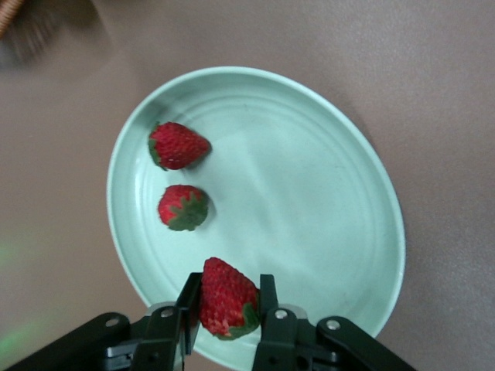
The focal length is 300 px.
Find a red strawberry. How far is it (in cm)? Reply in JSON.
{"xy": [229, 314], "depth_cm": 12.6}
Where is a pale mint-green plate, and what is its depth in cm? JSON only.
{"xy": [305, 210], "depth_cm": 18.5}
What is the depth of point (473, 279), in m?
0.160
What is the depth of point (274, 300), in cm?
13.2
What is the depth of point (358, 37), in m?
0.156
